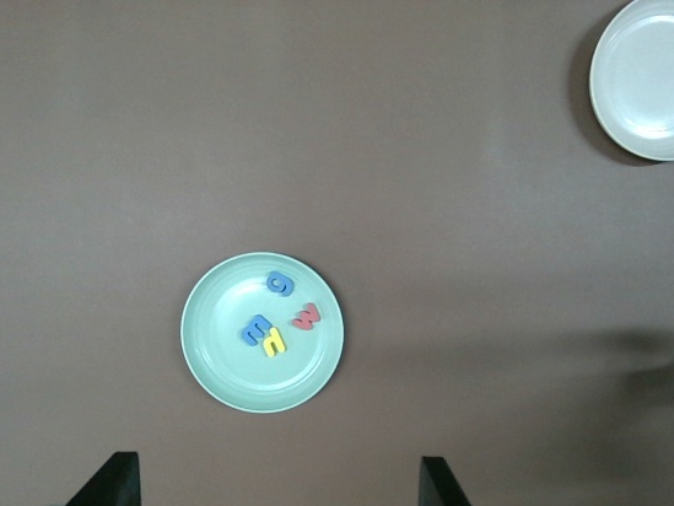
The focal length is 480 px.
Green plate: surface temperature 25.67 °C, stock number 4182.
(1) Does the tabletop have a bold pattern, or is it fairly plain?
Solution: It is fairly plain, with no bold pattern.
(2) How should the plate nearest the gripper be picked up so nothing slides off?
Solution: Grip the rim, keep it level
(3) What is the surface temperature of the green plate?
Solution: The surface temperature of the green plate is 25.67 °C.
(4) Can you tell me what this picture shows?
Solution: A mint-green plate holding four small colourful letter-shaped pieces sits on a plain grey-brown surface, with part of a white dish at the upper right and two dark gripper fingertips at the bottom edge.
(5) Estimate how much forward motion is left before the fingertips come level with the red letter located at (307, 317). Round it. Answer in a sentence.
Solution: The red letter located at (307, 317) is 0.44 metres ahead.
